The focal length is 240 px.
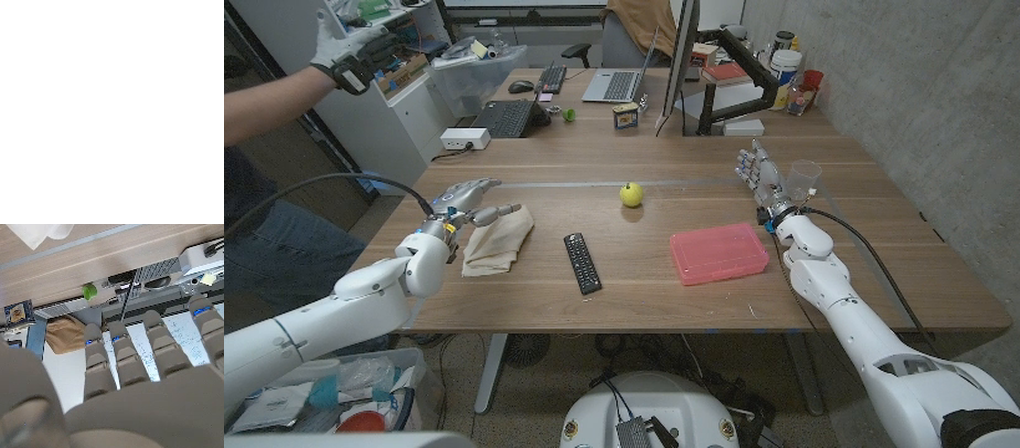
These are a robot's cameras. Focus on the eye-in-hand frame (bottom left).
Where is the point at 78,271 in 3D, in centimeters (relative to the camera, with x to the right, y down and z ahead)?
(-7.2, -12.4, 50.2)

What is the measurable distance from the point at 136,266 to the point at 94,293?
255 mm

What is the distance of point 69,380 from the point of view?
2384 millimetres

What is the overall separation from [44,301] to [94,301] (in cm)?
33.3

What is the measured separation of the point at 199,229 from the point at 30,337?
779mm

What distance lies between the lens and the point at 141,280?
3.178ft

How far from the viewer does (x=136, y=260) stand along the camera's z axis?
544 mm

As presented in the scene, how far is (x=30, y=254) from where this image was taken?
0.342 meters

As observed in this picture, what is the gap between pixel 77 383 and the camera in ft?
7.799

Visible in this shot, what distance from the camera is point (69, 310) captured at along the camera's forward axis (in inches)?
47.90

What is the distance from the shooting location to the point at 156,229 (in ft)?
1.284

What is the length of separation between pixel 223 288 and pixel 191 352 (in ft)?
1.904

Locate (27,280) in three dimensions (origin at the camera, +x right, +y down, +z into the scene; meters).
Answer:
(-0.170, -0.101, 0.462)

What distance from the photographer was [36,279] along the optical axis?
1.553 feet

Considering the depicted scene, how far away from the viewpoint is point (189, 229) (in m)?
0.442

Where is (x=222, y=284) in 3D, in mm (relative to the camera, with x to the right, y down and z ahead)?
(904, -407, 2171)
